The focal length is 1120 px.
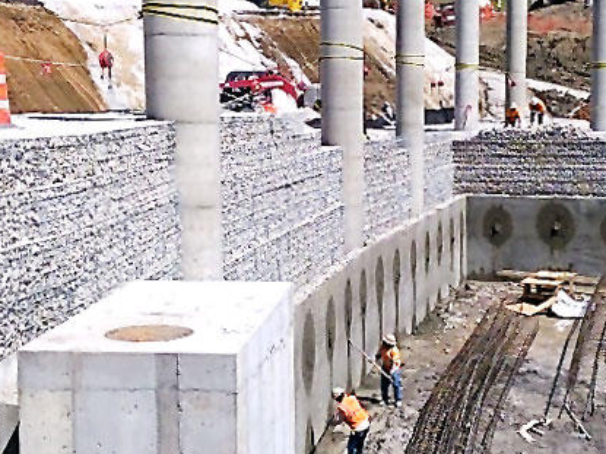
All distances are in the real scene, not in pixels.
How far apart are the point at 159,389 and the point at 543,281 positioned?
21.8 meters

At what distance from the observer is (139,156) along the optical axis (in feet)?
40.4

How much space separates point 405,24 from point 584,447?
12.0 metres

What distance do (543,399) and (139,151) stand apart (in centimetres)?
1027

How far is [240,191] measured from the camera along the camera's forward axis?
1551cm

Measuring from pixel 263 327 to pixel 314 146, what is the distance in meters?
11.4

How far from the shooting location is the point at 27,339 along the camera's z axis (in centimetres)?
965

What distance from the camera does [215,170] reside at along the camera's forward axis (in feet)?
46.0

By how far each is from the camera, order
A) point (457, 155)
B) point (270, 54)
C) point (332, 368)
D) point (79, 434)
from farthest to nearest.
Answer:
point (270, 54) > point (457, 155) > point (332, 368) > point (79, 434)

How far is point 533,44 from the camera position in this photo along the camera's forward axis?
57.1 metres

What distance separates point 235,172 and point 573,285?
52.5ft

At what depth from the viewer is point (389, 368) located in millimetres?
19286

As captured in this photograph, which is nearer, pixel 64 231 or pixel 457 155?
pixel 64 231

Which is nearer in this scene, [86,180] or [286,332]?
[286,332]

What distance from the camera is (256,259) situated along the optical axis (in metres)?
16.1

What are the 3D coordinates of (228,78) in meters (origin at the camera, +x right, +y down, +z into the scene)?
(-2.18, -4.38, 33.12)

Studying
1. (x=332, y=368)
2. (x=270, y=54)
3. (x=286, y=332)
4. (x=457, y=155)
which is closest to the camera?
(x=286, y=332)

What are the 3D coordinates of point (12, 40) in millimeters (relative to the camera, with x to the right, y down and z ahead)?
(-8011, -5160, 31270)

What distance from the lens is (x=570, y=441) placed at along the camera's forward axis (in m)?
17.4

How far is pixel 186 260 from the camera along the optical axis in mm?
13794

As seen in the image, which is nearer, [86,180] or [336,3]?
[86,180]

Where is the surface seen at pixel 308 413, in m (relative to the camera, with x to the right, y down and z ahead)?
(0.10, 2.85, 17.02)

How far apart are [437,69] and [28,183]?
4061 centimetres
